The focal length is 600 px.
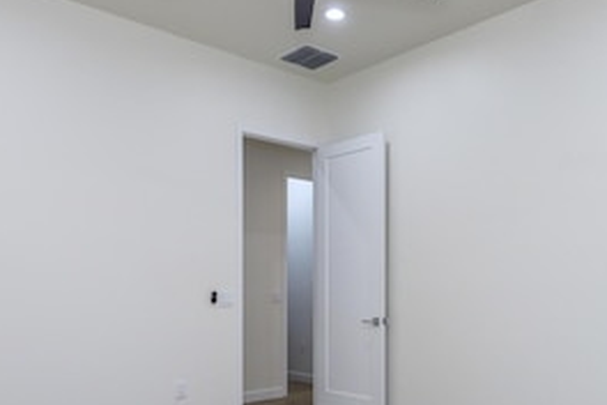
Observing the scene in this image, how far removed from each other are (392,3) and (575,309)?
2199mm

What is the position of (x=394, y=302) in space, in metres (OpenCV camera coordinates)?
(0.73, 0.80, 4.53)

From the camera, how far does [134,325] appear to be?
159 inches

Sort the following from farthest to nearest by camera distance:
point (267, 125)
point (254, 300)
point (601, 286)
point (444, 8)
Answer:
point (254, 300), point (267, 125), point (444, 8), point (601, 286)

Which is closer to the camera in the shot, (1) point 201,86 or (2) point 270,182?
(1) point 201,86

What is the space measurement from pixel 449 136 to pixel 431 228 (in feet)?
2.19

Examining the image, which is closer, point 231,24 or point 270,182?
point 231,24

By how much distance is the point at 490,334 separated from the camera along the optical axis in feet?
12.5

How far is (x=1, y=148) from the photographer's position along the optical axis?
3685 mm

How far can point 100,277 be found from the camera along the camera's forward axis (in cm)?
393

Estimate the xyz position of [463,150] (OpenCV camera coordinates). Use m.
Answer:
(1.14, -0.34, 4.19)

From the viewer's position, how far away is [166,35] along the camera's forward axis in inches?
177

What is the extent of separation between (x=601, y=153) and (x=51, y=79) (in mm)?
3314

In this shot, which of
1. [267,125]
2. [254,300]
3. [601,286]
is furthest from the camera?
[254,300]

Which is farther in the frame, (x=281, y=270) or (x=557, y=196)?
(x=281, y=270)

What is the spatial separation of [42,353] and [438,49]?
335cm

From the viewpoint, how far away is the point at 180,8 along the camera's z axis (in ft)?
13.5

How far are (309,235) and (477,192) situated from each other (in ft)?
12.6

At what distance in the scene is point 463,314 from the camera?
4.02 m

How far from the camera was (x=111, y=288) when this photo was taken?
397 centimetres

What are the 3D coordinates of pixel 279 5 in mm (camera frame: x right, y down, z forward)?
(-121, -1197, 4031)

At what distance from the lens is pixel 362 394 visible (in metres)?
4.56

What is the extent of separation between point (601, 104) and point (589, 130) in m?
0.15
